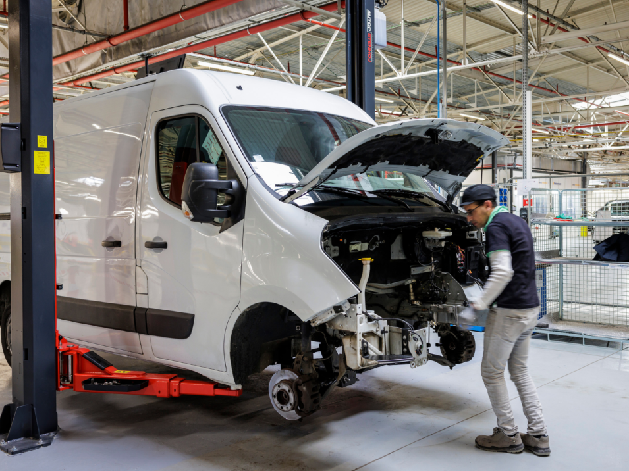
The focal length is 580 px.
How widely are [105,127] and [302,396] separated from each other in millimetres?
2511

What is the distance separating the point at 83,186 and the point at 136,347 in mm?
1325

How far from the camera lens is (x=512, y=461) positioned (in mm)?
3427

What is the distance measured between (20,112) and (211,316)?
1.80 meters

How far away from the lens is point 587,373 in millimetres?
5226

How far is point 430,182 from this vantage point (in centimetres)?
455

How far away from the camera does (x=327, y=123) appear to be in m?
4.21

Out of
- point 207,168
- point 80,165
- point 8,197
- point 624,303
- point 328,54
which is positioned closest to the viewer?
point 207,168

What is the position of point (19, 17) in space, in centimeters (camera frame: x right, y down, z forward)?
(-187, -138, 370)

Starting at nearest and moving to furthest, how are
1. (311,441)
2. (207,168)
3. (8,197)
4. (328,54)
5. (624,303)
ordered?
(207,168) < (311,441) < (8,197) < (624,303) < (328,54)

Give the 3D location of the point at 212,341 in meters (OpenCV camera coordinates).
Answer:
(-0.63, 0.65, 3.60)

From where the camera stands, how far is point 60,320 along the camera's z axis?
471 cm

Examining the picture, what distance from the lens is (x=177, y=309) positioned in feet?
12.4

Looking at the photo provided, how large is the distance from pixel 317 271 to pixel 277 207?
0.45 metres

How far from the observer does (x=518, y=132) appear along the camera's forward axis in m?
25.7

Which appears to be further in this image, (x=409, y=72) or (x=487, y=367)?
(x=409, y=72)

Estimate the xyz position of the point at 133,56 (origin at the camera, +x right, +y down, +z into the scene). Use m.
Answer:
(-2.96, -2.93, 9.55)

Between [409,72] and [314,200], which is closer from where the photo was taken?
[314,200]

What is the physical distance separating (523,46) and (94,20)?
22.7ft

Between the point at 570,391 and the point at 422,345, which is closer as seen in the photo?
the point at 422,345

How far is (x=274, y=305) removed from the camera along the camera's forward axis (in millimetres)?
3671

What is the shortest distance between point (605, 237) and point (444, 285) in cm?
685

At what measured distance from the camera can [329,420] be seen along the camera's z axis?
418 centimetres
